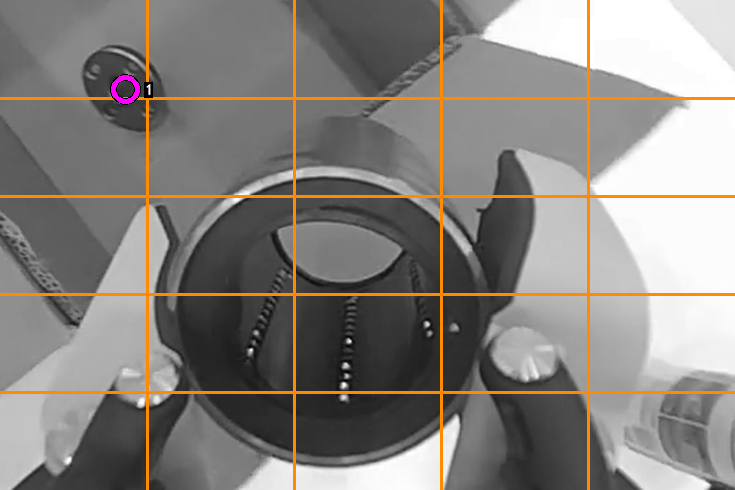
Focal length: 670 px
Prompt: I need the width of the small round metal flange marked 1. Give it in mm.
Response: 62 mm

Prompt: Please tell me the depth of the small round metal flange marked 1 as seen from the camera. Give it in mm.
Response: 436 mm

